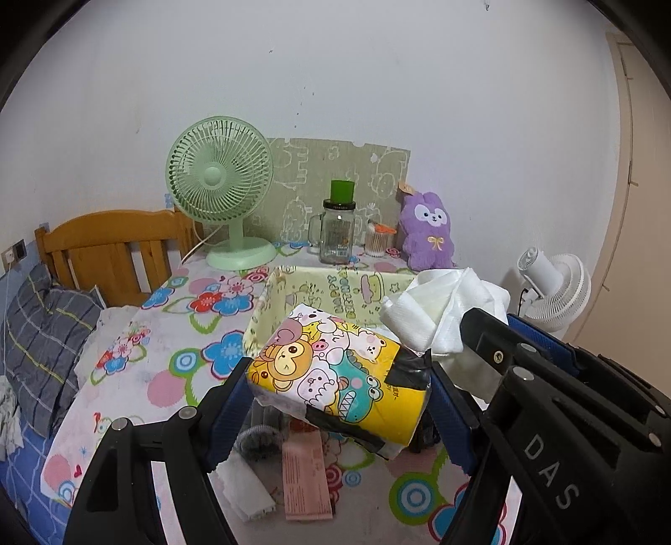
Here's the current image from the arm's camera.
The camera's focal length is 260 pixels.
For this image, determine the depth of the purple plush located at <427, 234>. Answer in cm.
The purple plush located at <427, 234> sits about 57.6 cm away.

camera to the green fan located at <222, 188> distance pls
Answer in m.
Close to 0.399 m.

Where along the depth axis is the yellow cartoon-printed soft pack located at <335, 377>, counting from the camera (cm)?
About 9.6 cm from the camera.

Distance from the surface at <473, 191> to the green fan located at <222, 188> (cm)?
Roughly 66.3 cm in a straight line.

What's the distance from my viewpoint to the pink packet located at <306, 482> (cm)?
Roughly 17.8 cm from the viewpoint.

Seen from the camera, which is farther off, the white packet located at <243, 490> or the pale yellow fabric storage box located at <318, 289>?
The pale yellow fabric storage box.

